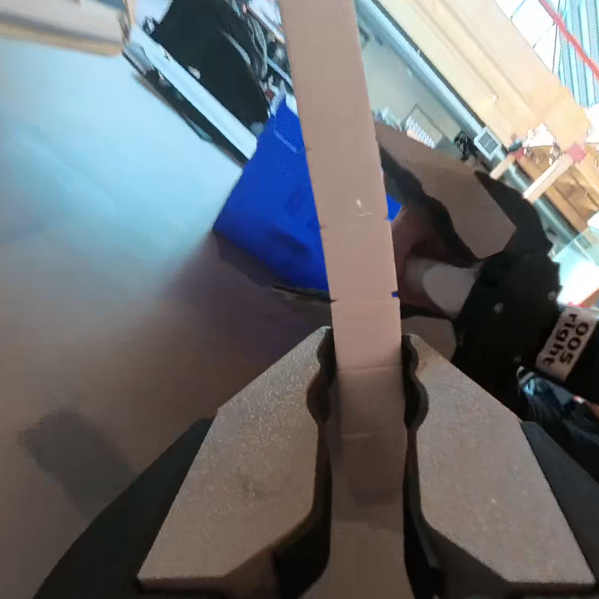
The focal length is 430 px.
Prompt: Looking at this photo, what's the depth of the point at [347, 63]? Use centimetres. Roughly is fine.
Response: approx. 12 cm

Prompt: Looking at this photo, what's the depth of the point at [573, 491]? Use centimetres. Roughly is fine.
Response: approx. 7 cm

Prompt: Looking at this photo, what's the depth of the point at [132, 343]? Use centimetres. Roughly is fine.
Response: approx. 23 cm

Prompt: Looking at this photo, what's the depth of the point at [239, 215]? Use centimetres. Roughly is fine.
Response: approx. 38 cm

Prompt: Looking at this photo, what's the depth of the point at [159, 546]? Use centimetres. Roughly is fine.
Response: approx. 7 cm

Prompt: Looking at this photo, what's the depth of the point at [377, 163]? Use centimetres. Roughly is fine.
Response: approx. 12 cm

